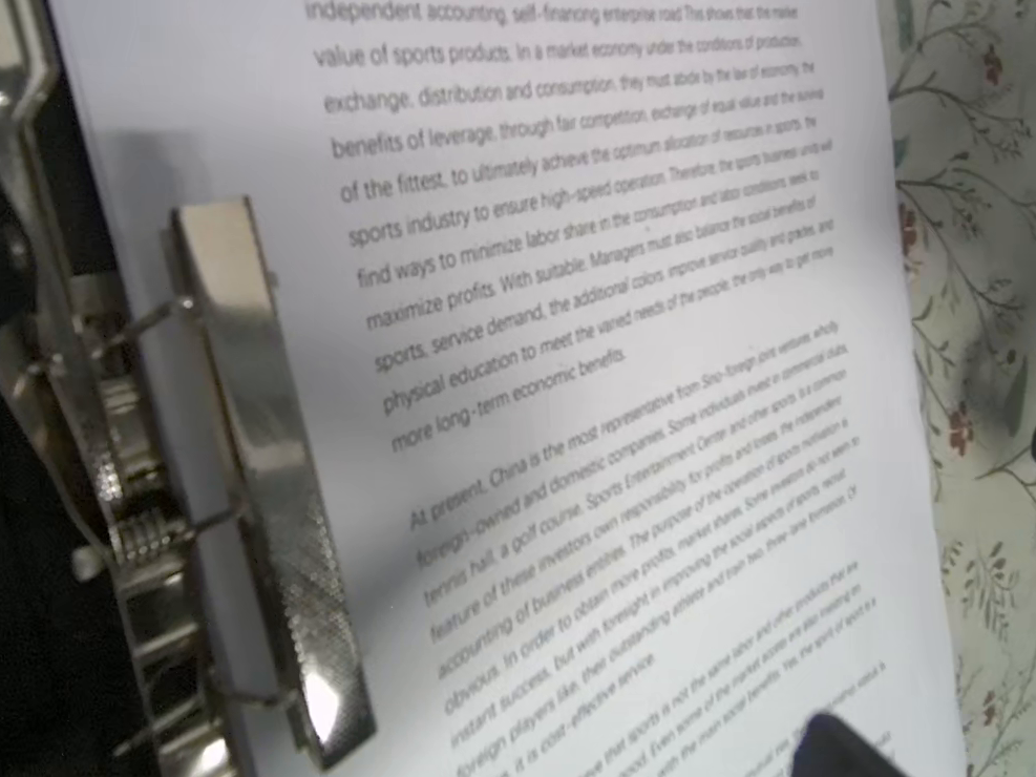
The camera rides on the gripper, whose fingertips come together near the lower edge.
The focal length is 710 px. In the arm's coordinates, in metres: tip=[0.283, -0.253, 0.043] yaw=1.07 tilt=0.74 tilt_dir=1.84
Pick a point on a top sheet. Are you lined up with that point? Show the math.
Top sheet: at (524, 270)
Spot straight below the gripper: (383, 718)
Offset right in the image ≈ 0.036 m
Offset up in the image ≈ 0.066 m
Image right, in the arm's axes = (cos(yaw), sin(yaw)) = (cos(1.07), sin(1.07)) = (0.480, 0.877)
Image up, in the arm's axes = (-sin(yaw), cos(yaw)) = (-0.877, 0.480)
Move = offset right × image right + offset up × image up = 0.036 × (0.480, 0.877) + 0.066 × (-0.877, 0.480) = (-0.041, 0.063) m
New position = tip + move = (0.283, -0.253) + (-0.041, 0.063) = (0.242, -0.190) m
Length of the move = √((-0.041)² + 0.063²) = 0.075 m
Lined up (within 0.02 m)? 0.075 ≥ 0.02, so no
